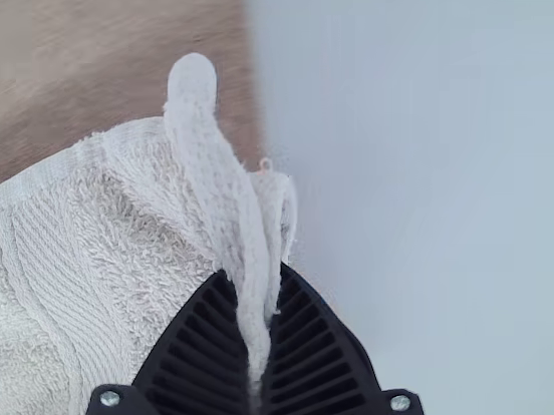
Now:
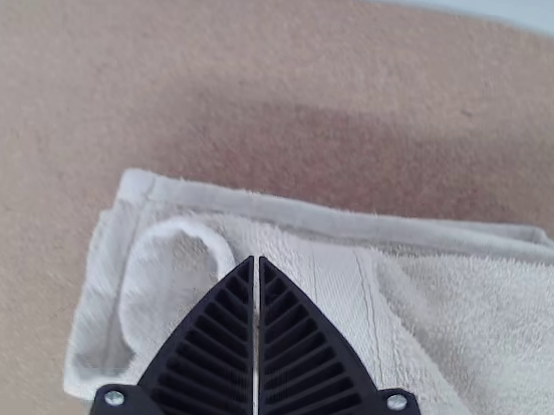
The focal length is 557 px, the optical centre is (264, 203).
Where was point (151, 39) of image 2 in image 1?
out of view
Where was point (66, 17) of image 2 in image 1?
out of view
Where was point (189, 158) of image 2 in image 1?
out of view
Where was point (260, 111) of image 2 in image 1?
out of view
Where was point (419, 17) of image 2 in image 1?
out of view
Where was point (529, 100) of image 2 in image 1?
out of view
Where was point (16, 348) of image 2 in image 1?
out of view
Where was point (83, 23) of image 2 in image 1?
out of view
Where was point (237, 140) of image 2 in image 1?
out of view
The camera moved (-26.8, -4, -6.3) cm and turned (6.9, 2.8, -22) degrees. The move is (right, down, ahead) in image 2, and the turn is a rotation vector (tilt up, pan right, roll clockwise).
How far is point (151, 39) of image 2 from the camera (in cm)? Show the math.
Same point in image 1: out of view, so can't triangulate
Estimated depth ≈ 25.8 cm
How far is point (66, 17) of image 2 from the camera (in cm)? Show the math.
Same point in image 1: out of view, so can't triangulate
Estimated depth ≈ 26.5 cm
